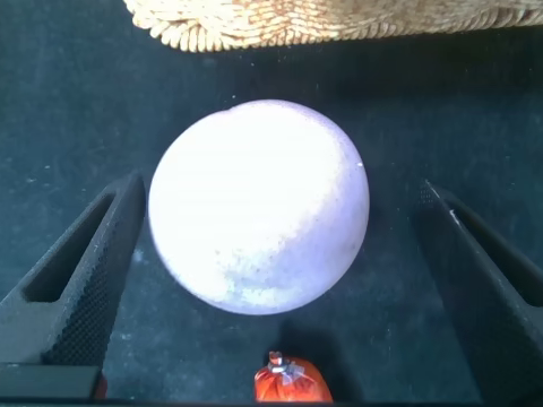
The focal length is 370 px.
depth order pixel [420, 216] vs pixel [295, 202] - farther = pixel [420, 216]
depth to the ball at [258, 204] = 3.8 inches
real distance pixel [470, 271] to the ball at [258, 204] = 2.2 inches
Euclidean pixel [334, 189]–pixel [233, 361] = 3.6 inches
lens-to-pixel [502, 387] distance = 3.2 inches
distance from pixel [295, 202] to pixel [420, 216] = 2.0 inches
pixel [502, 387] ↔ pixel [373, 234] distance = 2.7 inches
nearer to lens (pixel [334, 189] / pixel [373, 234]) = pixel [334, 189]
